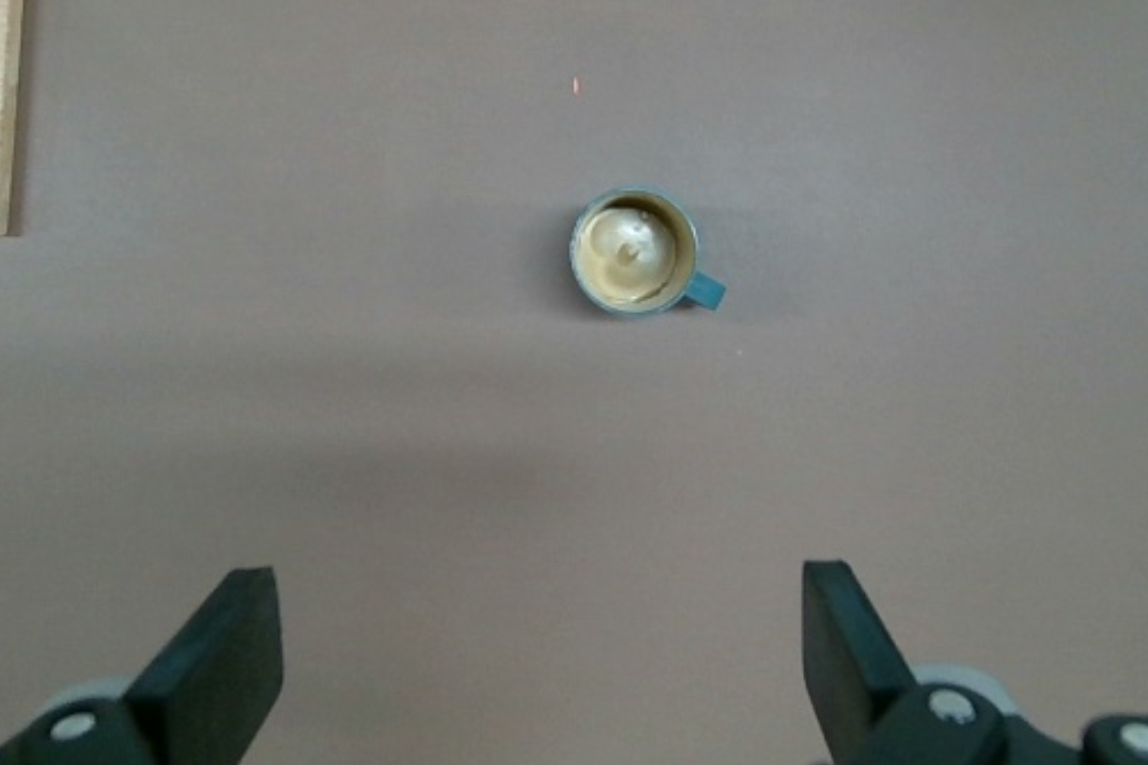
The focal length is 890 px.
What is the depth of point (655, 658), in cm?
65.5
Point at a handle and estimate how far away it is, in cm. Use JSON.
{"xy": [703, 288], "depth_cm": 63.6}
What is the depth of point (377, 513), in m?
0.656
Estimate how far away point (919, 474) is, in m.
0.657
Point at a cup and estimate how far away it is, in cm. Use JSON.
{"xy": [632, 246], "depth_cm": 65.8}
